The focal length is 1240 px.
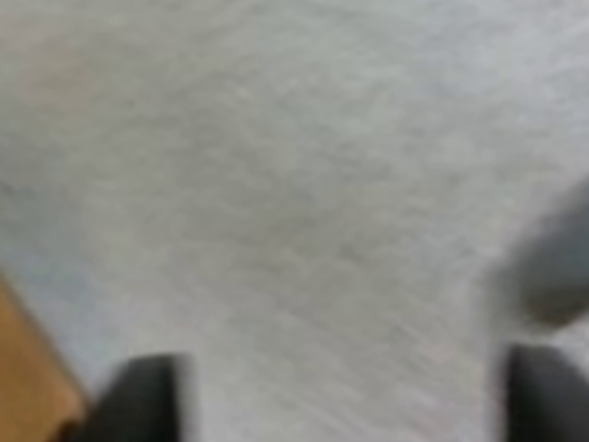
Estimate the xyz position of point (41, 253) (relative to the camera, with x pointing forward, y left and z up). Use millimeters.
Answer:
(417, 85, -11)

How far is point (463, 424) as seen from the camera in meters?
0.289

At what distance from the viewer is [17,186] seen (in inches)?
16.80

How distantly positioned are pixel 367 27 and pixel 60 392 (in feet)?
0.578

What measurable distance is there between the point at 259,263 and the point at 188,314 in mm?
36

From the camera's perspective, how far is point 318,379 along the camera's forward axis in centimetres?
32.3

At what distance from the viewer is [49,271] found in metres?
0.413

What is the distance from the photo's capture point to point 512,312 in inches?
10.87

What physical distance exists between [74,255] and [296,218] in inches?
4.16

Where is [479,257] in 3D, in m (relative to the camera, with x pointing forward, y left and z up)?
(0.283, -0.042, -0.008)

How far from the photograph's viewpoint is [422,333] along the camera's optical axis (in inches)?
11.67

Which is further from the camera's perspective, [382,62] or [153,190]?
[153,190]

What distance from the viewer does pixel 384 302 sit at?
0.305 m

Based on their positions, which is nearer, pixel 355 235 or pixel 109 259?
pixel 355 235

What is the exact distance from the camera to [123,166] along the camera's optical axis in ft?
1.249

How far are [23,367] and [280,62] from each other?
162 mm

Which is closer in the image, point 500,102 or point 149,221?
point 500,102

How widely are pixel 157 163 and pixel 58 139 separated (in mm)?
55

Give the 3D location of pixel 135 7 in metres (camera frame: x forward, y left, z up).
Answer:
(0.372, 0.048, 0.065)

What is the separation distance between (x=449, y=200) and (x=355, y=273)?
0.036 metres

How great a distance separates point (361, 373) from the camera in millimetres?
312
